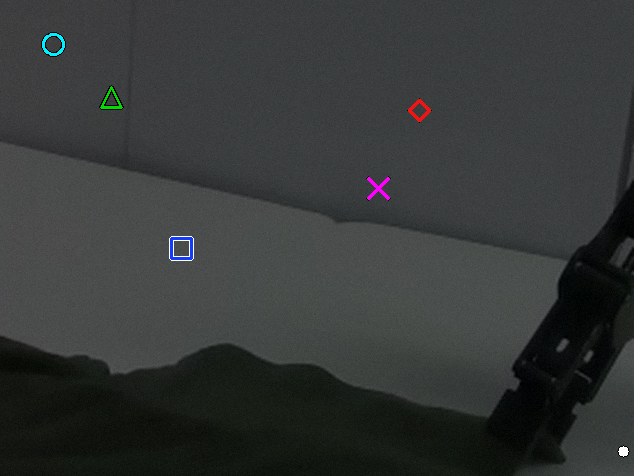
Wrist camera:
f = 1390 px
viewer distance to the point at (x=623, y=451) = 61.1 centimeters.
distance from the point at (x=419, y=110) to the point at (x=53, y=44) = 29.7 centimeters.
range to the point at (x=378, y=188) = 96.2 centimeters.
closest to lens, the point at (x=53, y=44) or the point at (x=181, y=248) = The point at (x=181, y=248).
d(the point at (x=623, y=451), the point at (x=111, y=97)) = 55.4 centimeters.
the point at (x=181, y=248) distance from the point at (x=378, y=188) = 17.0 centimeters.
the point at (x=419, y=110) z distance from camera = 93.7 centimeters.
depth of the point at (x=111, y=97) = 104.1 centimeters.
